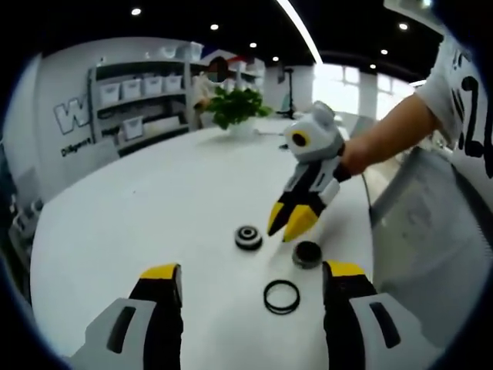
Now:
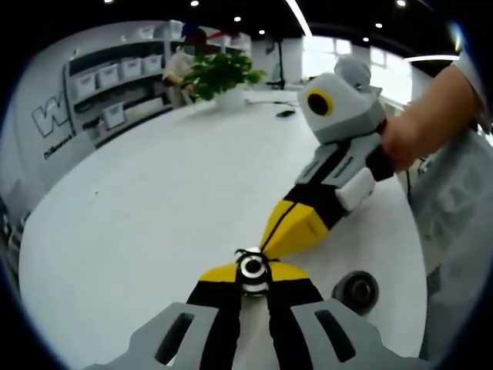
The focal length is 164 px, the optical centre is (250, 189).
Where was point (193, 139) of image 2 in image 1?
[213, 161]
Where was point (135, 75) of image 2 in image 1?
[156, 92]
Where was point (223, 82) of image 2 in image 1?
[237, 115]
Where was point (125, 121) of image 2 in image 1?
[143, 134]
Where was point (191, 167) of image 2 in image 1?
[212, 181]
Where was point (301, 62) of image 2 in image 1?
[311, 90]
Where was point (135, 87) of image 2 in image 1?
[154, 103]
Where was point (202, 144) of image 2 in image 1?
[220, 166]
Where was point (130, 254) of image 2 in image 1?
[171, 227]
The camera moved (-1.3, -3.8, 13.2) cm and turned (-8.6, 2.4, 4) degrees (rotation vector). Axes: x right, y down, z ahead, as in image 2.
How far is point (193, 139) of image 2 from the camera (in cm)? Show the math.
Match in image 1: (213, 161)
Lens distortion: too large to triangulate
Depth ≈ 41.9 cm
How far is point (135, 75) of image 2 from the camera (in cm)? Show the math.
Match in image 1: (156, 92)
Lens distortion: too large to triangulate
Depth ≈ 125.4 cm
